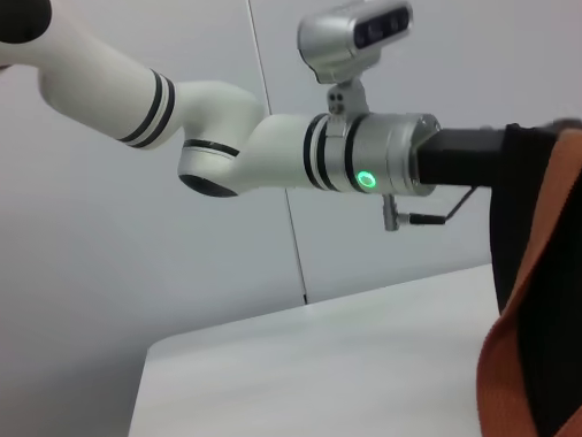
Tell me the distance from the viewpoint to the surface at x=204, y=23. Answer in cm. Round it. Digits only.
77
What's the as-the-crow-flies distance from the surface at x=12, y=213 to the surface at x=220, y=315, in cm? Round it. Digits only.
26
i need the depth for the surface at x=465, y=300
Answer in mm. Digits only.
730
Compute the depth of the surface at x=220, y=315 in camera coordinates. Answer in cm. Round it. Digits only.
83
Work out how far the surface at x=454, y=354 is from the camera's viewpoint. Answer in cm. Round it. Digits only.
60
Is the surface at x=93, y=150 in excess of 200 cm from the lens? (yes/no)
no
